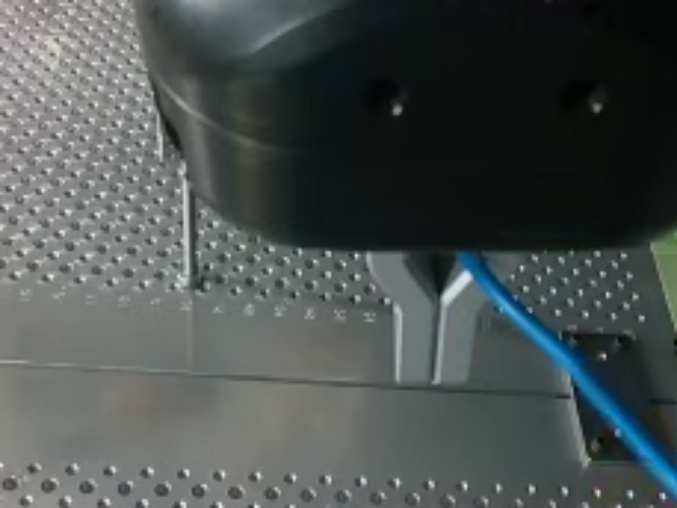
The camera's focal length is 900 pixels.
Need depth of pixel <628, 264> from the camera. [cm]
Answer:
Approx. 65.4 cm
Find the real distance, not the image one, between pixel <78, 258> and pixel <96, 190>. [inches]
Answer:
Approx. 2.6 in
